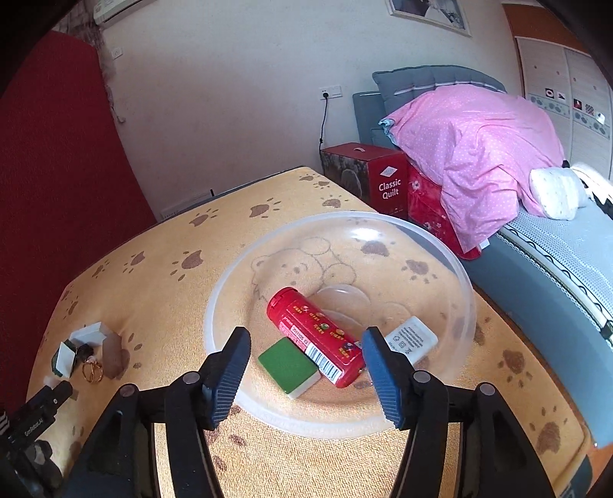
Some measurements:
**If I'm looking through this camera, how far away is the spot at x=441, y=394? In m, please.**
0.062 metres.

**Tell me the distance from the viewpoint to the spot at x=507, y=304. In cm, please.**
77.5 centimetres.

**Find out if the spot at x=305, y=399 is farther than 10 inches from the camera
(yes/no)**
No.

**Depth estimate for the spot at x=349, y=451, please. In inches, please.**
4.7 inches.

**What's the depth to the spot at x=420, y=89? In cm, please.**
113.3 centimetres.

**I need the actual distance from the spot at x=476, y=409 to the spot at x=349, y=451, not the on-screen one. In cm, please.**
10.3 centimetres.

